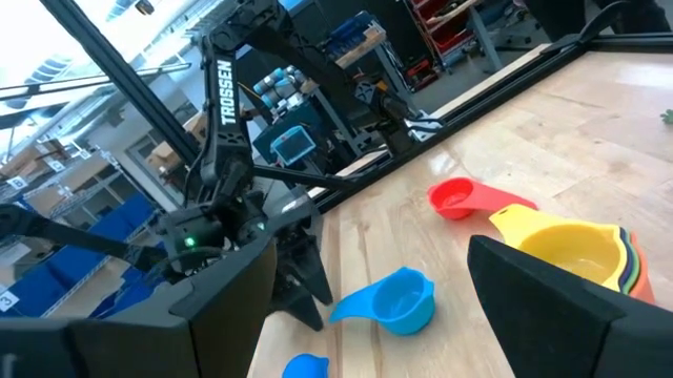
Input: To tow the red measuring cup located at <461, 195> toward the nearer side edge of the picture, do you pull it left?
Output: No
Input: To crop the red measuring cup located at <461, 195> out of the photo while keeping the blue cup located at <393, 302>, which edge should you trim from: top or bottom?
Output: Top
